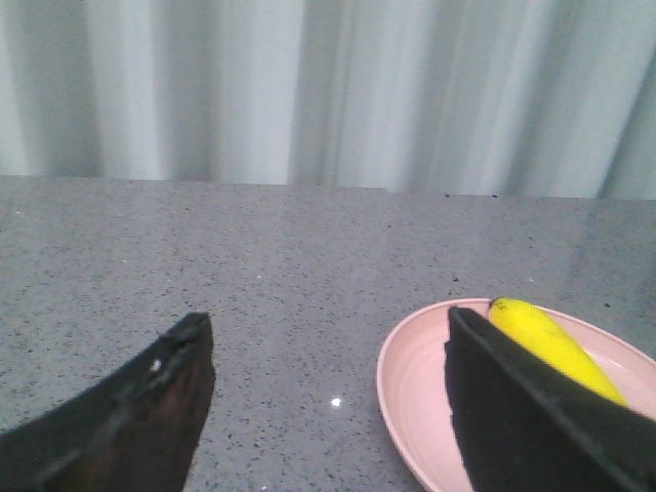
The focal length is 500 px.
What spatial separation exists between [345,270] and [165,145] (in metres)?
0.284

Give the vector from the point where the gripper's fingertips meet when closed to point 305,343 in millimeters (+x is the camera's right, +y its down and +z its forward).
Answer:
(-16, 52, 247)

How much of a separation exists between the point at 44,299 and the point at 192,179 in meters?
0.268

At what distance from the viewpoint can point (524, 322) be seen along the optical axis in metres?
0.340

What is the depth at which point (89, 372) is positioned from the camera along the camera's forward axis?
1.058 ft

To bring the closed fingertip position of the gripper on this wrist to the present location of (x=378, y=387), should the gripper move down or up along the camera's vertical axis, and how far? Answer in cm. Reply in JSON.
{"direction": "down", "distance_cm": 6.1}

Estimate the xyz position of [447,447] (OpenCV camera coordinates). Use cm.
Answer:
(6.8, 12.7, 29.2)

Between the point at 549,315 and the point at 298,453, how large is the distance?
21.7 centimetres

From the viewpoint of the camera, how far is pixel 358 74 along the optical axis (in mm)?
587

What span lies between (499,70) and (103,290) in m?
0.492

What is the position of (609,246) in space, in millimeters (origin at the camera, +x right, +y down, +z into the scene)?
(300, 23, 546)

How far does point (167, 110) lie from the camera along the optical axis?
57.8 cm

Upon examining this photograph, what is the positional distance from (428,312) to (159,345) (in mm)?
294

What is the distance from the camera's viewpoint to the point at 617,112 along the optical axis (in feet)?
2.074

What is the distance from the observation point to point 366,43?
0.572 m

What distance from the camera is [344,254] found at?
18.93 inches

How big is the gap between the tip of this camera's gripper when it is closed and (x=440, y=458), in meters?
0.203

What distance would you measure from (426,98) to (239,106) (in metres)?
0.223

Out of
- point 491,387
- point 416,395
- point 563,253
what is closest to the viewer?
point 491,387

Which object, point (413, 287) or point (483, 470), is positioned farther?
point (413, 287)

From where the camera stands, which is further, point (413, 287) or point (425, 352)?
point (413, 287)

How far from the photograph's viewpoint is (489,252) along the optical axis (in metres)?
0.510

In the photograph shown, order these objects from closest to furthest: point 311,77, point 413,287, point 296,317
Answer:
point 296,317 → point 413,287 → point 311,77

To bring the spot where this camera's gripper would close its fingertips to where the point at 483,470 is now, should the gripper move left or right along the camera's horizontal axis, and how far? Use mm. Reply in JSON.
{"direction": "right", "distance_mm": 29}

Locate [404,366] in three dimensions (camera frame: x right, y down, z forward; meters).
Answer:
(0.050, 0.094, 0.336)

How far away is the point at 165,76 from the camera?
0.560m

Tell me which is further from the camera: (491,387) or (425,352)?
(425,352)
